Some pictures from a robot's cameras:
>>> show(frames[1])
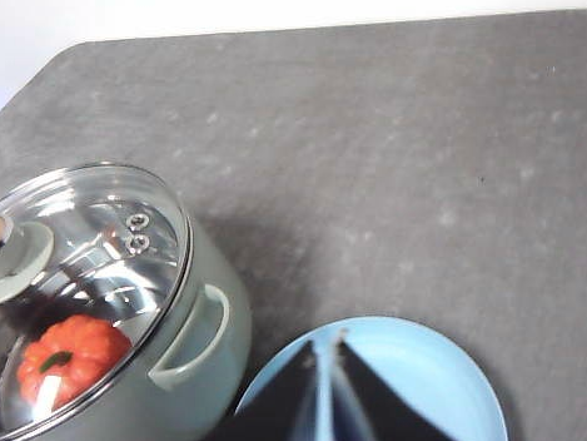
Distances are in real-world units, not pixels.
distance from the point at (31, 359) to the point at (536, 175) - 17.7 in.
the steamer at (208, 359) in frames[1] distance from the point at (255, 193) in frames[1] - 11.7 in.
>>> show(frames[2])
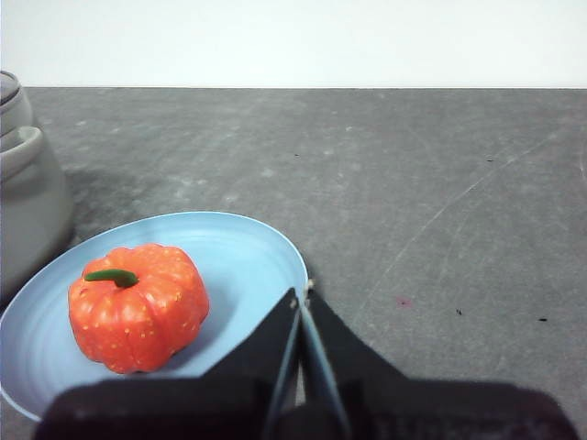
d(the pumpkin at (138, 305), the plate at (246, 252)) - 4.8 in.
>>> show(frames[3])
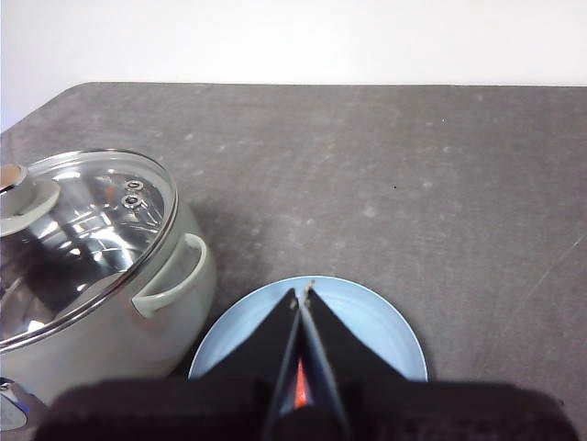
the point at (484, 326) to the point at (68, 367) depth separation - 3.3 in.
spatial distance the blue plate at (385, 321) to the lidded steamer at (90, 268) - 12.7 in.
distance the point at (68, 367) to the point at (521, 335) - 14.5 in.
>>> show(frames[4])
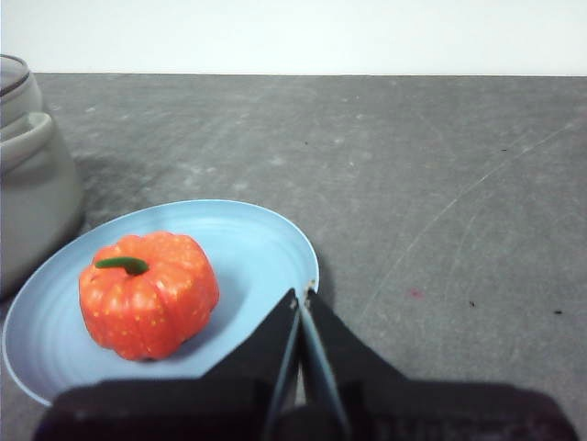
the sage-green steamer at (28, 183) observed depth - 11.1 in.
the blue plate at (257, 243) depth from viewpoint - 13.3 in.
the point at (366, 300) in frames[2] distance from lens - 11.7 in.
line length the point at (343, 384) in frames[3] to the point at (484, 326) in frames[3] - 13.8 in.
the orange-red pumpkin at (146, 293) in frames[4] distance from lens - 9.0 in.
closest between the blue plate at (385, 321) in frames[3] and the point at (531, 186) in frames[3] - The blue plate at (385, 321) in frames[3].
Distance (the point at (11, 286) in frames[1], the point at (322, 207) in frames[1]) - 11.8 in.
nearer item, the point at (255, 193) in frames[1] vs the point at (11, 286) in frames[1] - The point at (11, 286) in frames[1].
